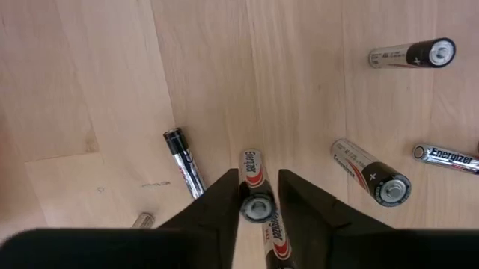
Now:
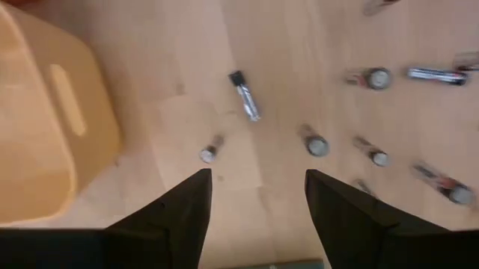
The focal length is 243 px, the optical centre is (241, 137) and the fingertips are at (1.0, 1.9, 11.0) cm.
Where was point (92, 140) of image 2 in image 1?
out of view
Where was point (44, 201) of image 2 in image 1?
out of view
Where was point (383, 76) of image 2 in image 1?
[399, 186]
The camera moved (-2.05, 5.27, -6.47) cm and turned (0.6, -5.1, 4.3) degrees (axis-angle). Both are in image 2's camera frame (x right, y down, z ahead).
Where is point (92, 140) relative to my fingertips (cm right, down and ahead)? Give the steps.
Match in image 1: out of view, so can't triangulate
Estimated depth ≈ 17.9 cm
Right of the camera = (x − centre x) × depth / focal length = (92 − 241) × 17.9 / 243 = -11.0 cm
Down from the camera = (y − centre y) × depth / focal length = (140 − 137) × 17.9 / 243 = 0.2 cm
Offset = (right, down, depth) − fingertips = (-11.0, 0.2, 17.9) − (1.0, 1.9, 11.0) = (-12.0, -1.7, 6.9) cm
Between the fingers? no
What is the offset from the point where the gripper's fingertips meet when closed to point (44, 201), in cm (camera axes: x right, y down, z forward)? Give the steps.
Match in image 1: out of view, so can't triangulate
Estimated depth ≈ 17.9 cm
Right of the camera ≈ -14.7 cm
Down from the camera ≈ 4.8 cm
Offset = (right, down, depth) − fingertips = (-14.7, 4.8, 17.9) − (1.0, 1.9, 11.0) = (-15.7, 2.9, 6.9) cm
Between the fingers? no
